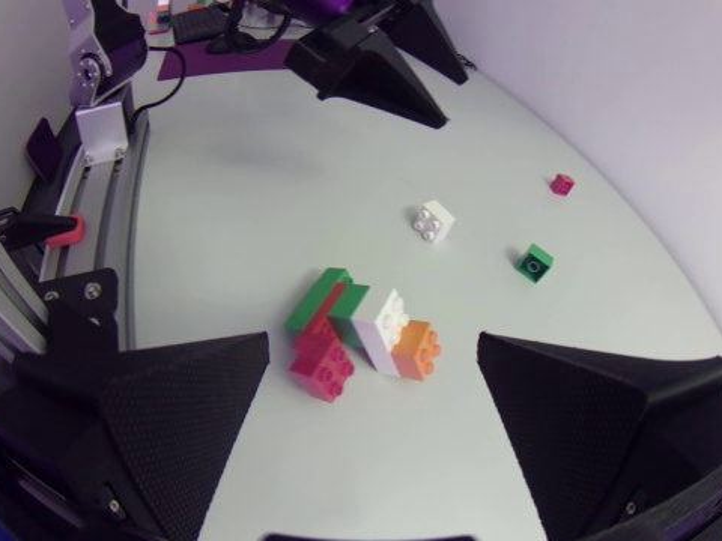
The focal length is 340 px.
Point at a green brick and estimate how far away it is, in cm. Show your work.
Pixel: (336, 275)
Edges: (286, 328), (345, 269)
Apparent size = √((345 − 286)² + (328 − 269)²) = 83 px
Actual size ≈ 6.2 cm
Distance = focal length × actual size ÷ apparent size = 340 × 6.2 ÷ 83 = 25.4 cm
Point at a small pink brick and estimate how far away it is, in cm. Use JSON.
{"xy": [563, 182], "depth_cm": 50.3}
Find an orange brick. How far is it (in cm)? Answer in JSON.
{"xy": [415, 352], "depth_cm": 21.9}
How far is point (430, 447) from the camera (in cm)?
22.0
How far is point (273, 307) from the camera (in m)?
0.265
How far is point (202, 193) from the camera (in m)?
0.326
